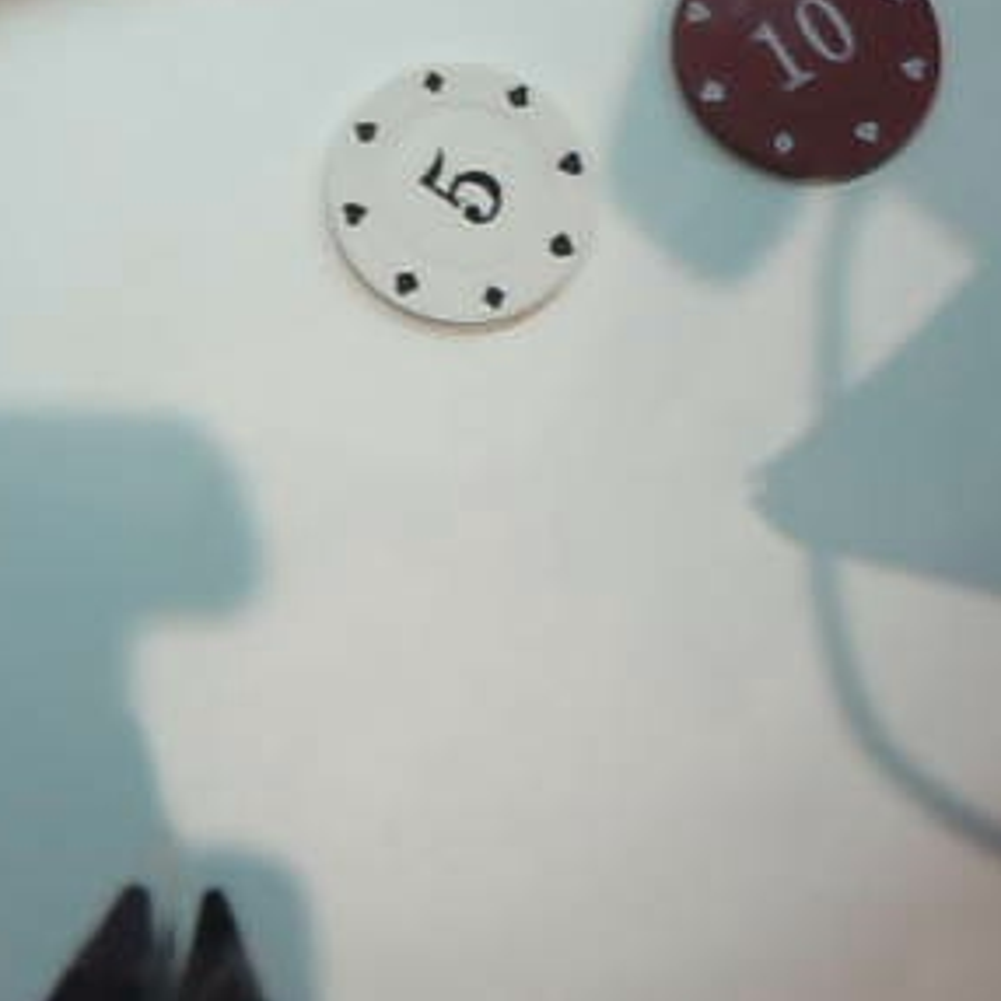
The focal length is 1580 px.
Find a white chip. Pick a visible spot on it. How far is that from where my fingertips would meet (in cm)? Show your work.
Where the fingertips would meet: at (164, 955), depth ≈ 9.5 cm
White chip: at (456, 173), depth ≈ 22.9 cm
Forward = object depth - fingertip depth = 22.9 - 9.5 = 13.4 cm
Right of the fingertips ≈ 2.9 cm
Down from the fingertips ≈ -5.9 cm
Total distance = √(forward² + right² + down²) = √(13.4² + 2.9² + (-5.9)²) = 14.9 cm
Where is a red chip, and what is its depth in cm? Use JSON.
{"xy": [806, 43], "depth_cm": 23.5}
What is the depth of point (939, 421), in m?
0.23
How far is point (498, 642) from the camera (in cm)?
21.6
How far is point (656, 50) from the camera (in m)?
0.23
